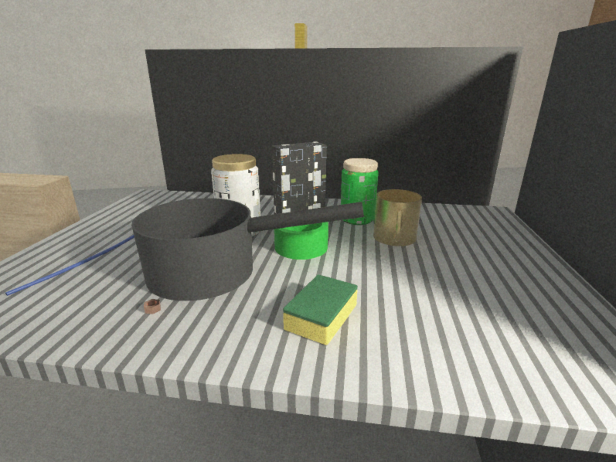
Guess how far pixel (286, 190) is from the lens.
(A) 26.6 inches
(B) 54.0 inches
(A) 26.6 inches
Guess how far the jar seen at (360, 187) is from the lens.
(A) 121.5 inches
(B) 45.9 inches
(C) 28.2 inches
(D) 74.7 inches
(C) 28.2 inches
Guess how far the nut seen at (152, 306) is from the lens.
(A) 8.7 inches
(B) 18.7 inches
(B) 18.7 inches
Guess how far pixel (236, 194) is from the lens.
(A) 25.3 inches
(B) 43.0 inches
(A) 25.3 inches
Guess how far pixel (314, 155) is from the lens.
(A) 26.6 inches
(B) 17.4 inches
(A) 26.6 inches
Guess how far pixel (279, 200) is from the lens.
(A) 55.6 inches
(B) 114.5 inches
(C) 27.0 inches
(C) 27.0 inches
